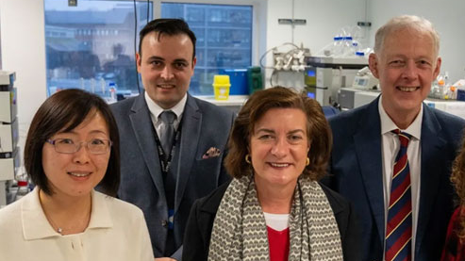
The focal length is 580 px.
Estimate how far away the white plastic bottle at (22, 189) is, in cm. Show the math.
Opposite edges: (18, 180), (18, 199)
Physical span ≈ 12.3 cm
Apparent span = 199 − 180 = 19 px
Distance = focal length × physical span / apparent span = 580 × 12.3 / 19 = 375.5 cm
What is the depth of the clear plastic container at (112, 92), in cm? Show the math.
Opposite edges: (111, 82), (113, 102)
Physical span ≈ 19.4 cm
Apparent span = √((113 − 111)² + (102 − 82)²) = 20 px
Distance = focal length × physical span / apparent span = 580 × 19.4 / 20 = 562.6 cm
